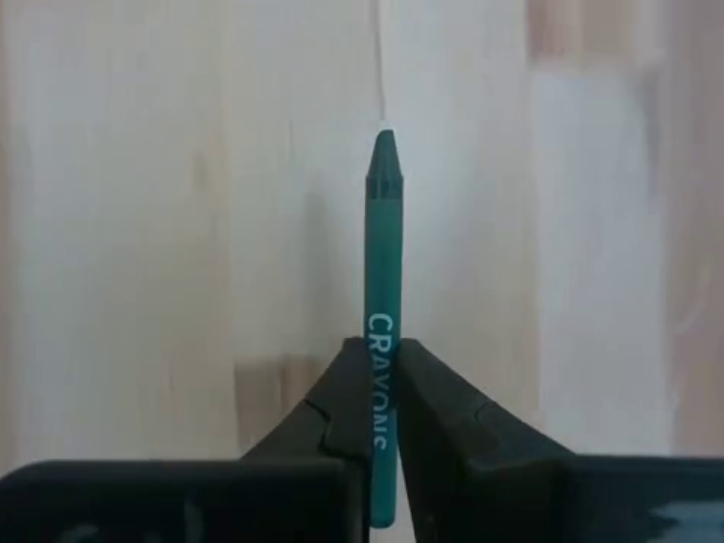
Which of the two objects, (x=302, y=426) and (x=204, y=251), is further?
(x=204, y=251)

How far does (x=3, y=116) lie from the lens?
113mm

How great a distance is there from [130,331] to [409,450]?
0.08 m

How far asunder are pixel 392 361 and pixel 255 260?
0.05 metres

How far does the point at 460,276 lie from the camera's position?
141mm

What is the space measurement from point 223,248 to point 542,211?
0.300ft

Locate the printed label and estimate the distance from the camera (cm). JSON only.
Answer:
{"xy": [383, 346], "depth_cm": 10.0}

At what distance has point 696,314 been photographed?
159 millimetres

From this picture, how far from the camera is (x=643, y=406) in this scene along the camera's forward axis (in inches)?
6.10

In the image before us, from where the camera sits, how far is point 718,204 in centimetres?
16.0

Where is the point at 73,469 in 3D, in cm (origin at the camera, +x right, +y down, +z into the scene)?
(-2.1, 1.4, 3.4)

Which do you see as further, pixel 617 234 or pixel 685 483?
pixel 617 234

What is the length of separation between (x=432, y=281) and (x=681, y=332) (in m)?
0.08

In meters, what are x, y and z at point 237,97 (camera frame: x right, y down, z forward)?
(-0.033, -0.045, 0.126)

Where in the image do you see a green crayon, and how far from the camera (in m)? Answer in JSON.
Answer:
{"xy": [383, 240], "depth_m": 0.102}

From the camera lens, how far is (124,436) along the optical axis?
121 mm

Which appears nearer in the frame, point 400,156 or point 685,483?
point 685,483

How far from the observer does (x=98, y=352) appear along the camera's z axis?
0.391 feet

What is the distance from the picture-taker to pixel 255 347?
128 millimetres
